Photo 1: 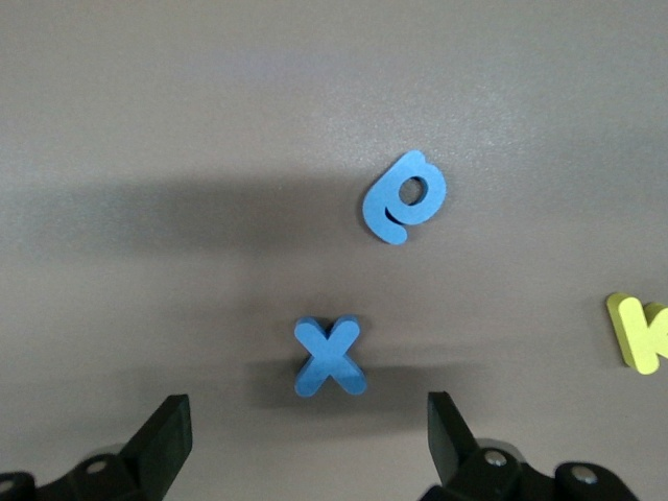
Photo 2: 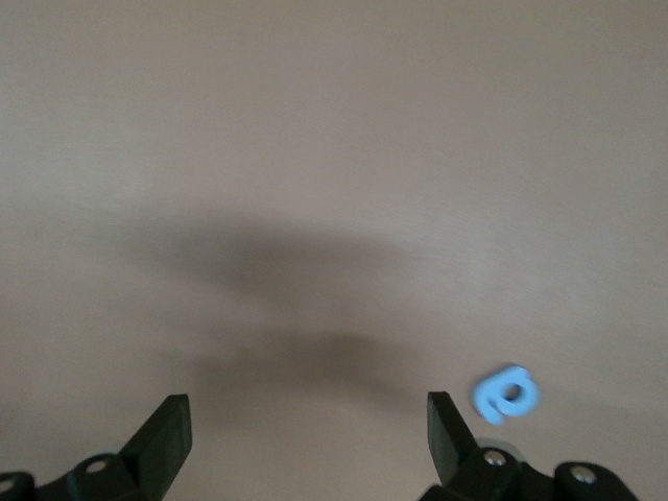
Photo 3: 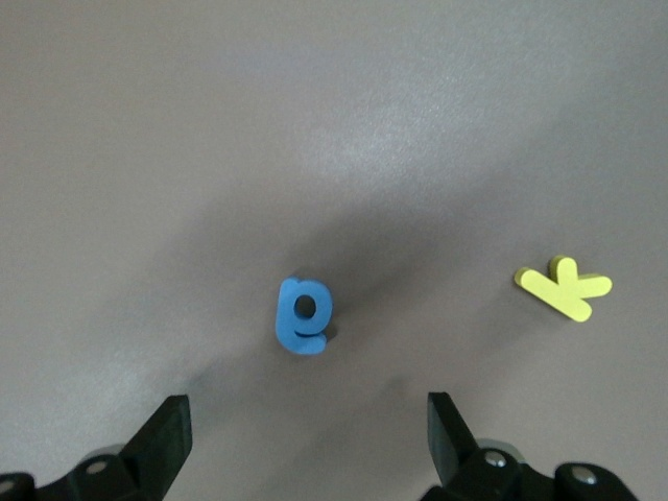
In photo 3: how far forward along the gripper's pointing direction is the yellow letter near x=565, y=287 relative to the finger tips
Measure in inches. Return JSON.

{"answer_in": 0.3}

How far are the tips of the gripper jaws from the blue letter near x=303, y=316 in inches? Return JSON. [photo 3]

{"answer_in": 1.4}

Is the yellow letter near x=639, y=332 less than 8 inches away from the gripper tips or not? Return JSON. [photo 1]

{"answer": true}

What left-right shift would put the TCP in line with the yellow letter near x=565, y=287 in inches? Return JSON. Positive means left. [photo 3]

{"left_in": -4.2}

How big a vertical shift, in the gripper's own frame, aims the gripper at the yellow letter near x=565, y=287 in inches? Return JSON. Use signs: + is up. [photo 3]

{"up_in": 1.7}

